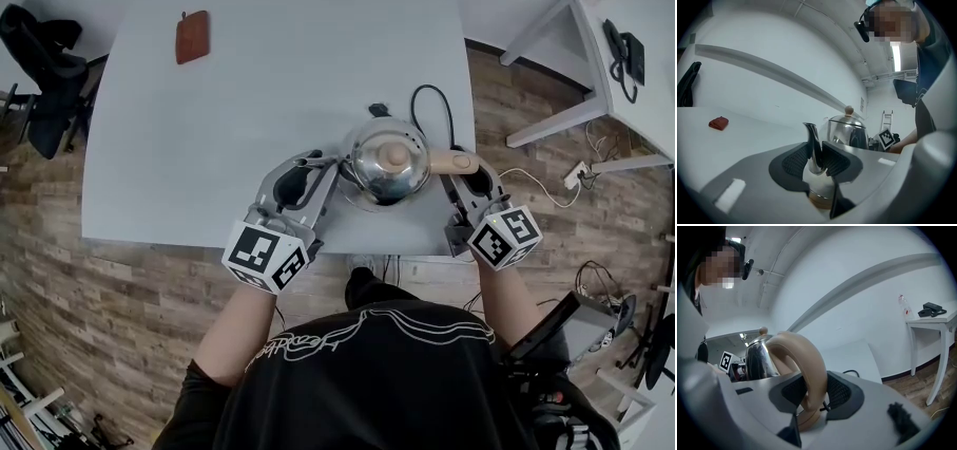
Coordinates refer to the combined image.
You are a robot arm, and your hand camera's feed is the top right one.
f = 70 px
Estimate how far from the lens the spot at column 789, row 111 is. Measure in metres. 0.944 metres.
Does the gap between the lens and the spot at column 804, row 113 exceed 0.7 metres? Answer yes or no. Yes.
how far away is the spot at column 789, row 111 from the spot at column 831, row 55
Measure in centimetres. 154.0 centimetres.
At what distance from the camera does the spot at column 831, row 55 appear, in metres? 1.256 metres.
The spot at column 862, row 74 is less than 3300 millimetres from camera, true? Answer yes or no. Yes.
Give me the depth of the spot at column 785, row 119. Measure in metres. 0.909 metres.
